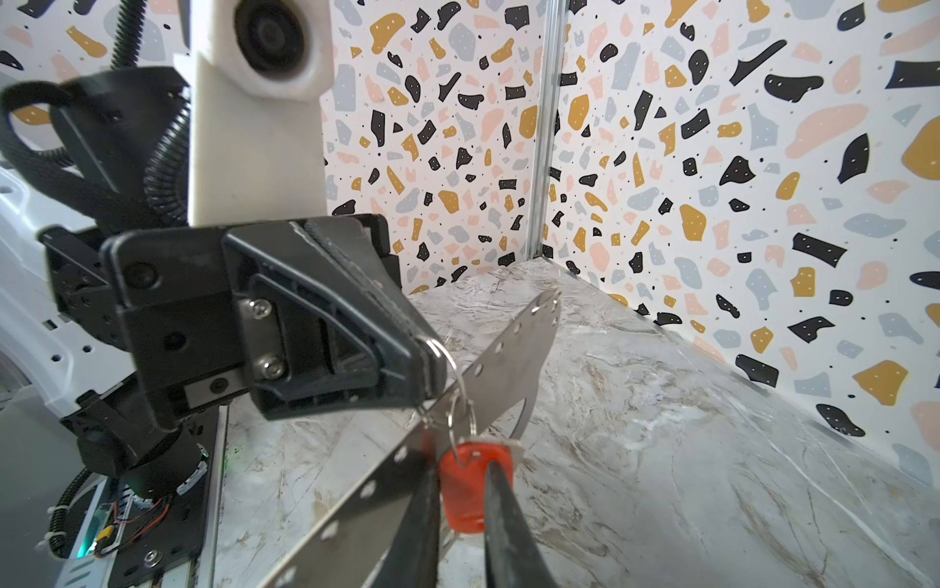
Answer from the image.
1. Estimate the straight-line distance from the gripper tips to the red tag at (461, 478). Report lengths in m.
The gap from the gripper tips to the red tag at (461, 478) is around 0.003 meters.
